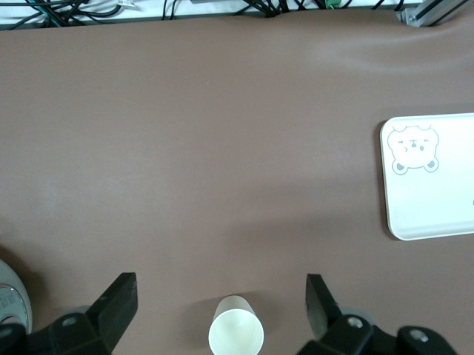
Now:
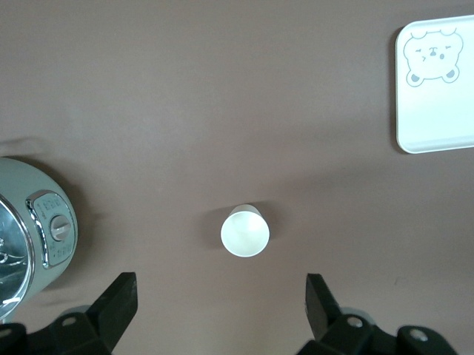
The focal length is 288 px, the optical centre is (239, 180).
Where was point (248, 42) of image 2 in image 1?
[241, 127]
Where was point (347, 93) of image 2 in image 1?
[338, 179]
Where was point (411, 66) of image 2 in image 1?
[395, 156]
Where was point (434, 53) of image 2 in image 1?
[414, 145]
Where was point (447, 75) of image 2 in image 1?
[428, 165]
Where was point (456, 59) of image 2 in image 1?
[434, 151]
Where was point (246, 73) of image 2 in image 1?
[239, 156]
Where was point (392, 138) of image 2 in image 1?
[383, 224]
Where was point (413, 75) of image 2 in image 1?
[398, 164]
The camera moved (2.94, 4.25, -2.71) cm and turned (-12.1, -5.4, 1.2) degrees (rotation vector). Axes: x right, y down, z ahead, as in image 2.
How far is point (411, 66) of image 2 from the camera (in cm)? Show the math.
In image 1: (395, 156)
Lens distortion: small
Without the rotation = (395, 156) rotated by (12.1, 5.4, -1.2) degrees = (439, 85)
Parallax in x = 439 - 411 = 28 px
Pixels from centre = 439 - 239 = 200 px
Depth = (focal length · move right - pixels from centre · move ahead) / parallax = (288 · 2.94 - 200 · (-2.71)) / 28 = (846.72 - (-542)) / 28 = 1388.72 / 28 = 49.6 cm
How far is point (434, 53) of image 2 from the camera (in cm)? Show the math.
In image 1: (414, 145)
Lens distortion: small
Without the rotation = (414, 145) rotated by (12.1, 5.4, -1.2) degrees = (463, 71)
Parallax in x = 463 - 434 = 29 px
Pixels from centre = 463 - 239 = 224 px
Depth = (focal length · move right - pixels from centre · move ahead) / parallax = (288 · 2.94 - 224 · (-2.71)) / 29 = (846.72 - (-607.04)) / 29 = 1453.76 / 29 = 50.1 cm
